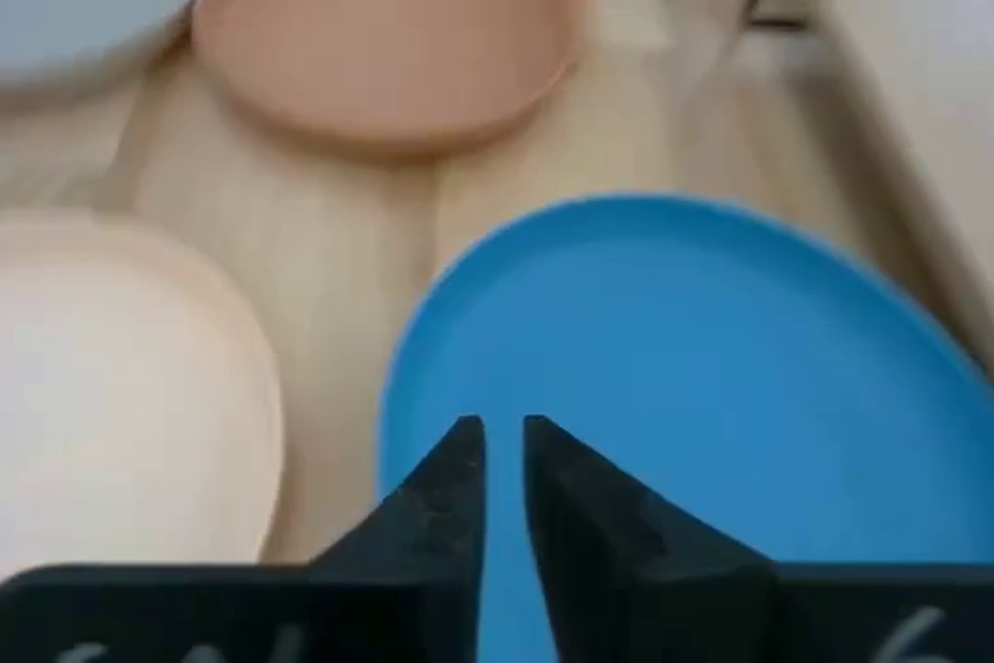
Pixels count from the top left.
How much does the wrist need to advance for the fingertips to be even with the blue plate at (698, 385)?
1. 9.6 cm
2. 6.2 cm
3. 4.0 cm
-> 1. 9.6 cm
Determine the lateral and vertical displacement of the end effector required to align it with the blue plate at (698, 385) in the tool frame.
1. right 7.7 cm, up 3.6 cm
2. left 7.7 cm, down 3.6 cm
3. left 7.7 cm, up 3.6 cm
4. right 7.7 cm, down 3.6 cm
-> 4. right 7.7 cm, down 3.6 cm
